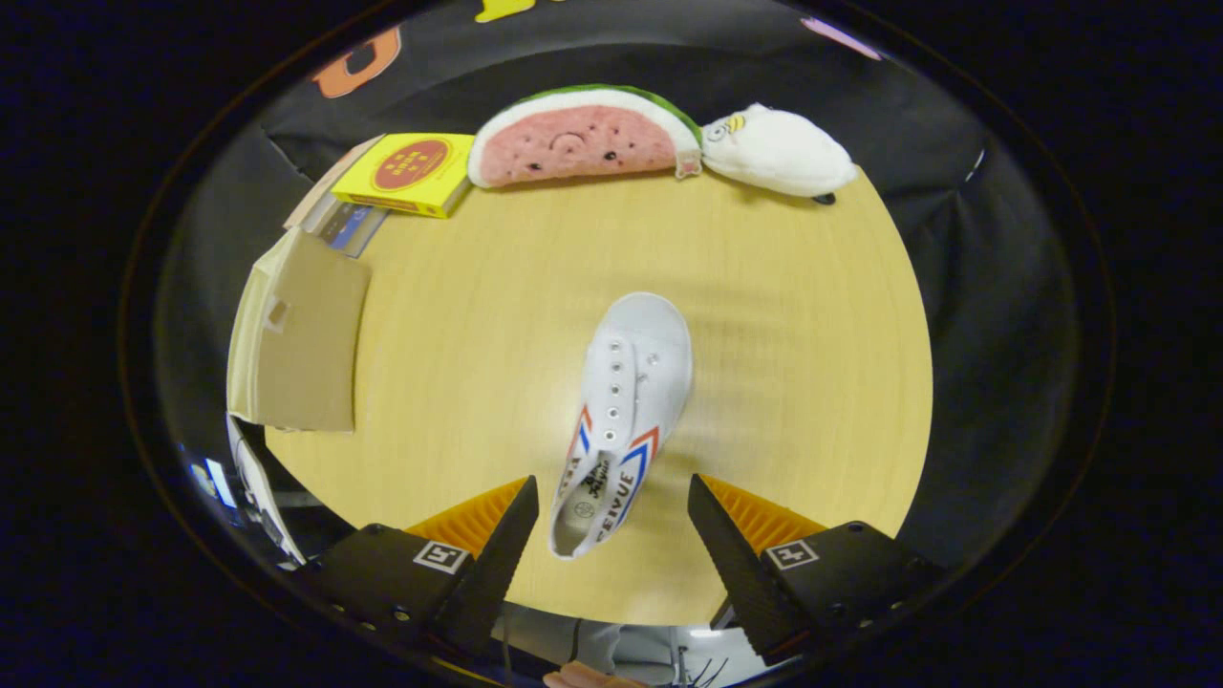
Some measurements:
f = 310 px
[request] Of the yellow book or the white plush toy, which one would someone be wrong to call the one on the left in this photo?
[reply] the white plush toy
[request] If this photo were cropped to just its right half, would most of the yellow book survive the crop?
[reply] no
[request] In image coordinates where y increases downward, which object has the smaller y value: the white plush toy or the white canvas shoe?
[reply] the white plush toy
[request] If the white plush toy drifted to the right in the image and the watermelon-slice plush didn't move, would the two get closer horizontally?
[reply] no
